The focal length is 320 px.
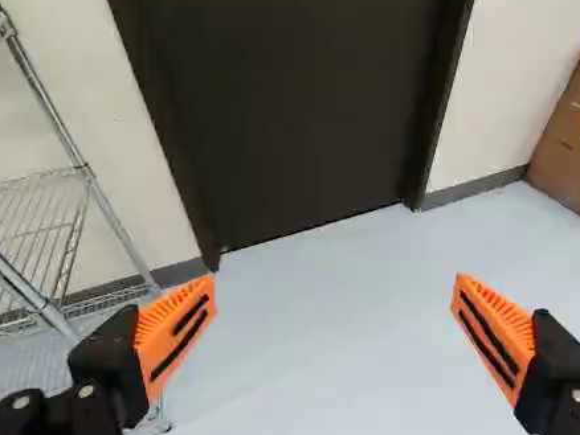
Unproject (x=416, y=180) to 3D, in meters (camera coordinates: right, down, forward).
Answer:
(0.537, -0.160, 1.274)

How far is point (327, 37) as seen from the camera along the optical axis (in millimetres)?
884

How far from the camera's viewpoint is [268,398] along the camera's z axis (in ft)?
2.812

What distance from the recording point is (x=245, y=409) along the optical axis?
0.846 m

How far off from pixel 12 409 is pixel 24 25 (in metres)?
0.821

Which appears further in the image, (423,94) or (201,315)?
(423,94)

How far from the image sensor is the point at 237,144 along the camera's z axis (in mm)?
1011

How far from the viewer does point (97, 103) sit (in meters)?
0.779

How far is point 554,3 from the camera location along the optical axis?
0.925 meters

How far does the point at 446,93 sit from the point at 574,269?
0.810 m

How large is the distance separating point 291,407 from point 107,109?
0.876 meters

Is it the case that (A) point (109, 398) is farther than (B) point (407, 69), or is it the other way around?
(B) point (407, 69)

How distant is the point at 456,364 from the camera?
2.819ft

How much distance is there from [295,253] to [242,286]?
23.2 centimetres

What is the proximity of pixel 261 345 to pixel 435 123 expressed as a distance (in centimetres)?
95.8

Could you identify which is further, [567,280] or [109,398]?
[567,280]

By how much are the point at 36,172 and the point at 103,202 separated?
0.545 ft

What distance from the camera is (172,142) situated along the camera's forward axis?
0.870 meters

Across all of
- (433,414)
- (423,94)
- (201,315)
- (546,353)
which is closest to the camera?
(546,353)

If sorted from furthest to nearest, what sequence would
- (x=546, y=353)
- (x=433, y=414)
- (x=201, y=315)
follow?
(x=433, y=414)
(x=201, y=315)
(x=546, y=353)

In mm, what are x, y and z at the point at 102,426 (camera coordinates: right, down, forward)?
(-56, 62, 101)

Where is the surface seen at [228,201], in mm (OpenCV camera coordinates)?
(-210, -59, 1133)

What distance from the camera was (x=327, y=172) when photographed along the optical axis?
3.870ft
